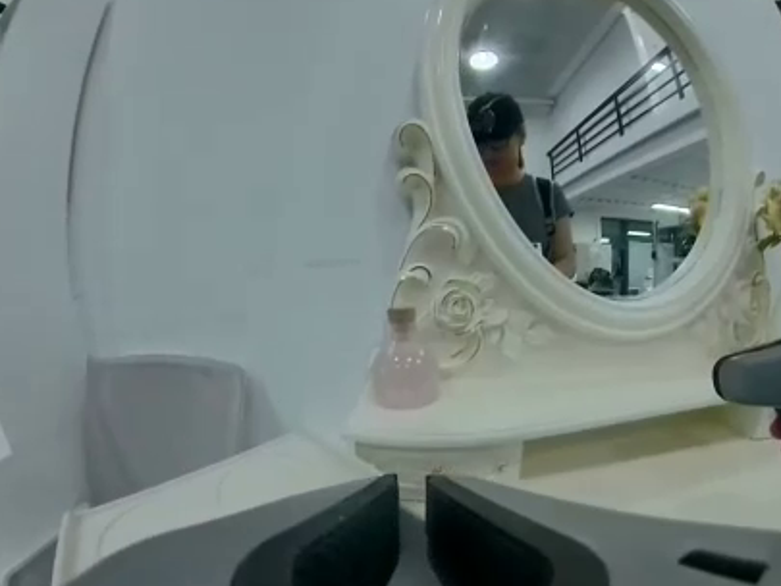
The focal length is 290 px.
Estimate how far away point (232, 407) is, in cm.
40.0
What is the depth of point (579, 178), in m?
4.615
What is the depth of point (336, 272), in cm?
39.4
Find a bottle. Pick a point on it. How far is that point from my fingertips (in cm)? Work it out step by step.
Where the fingertips would meet: pixel (424, 468), depth ~ 11.0 cm
Bottle: pixel (403, 369), depth ~ 30.6 cm
Forward = object depth - fingertip depth = 30.6 - 11.0 = 19.6 cm
Right of the fingertips ~ -0.8 cm
Down from the fingertips ~ -1.7 cm
Straight-line distance = sqrt(forward**2 + right**2 + down**2) = sqrt(19.6**2 + (-0.8)**2 + (-1.7)**2) = 19.7 cm
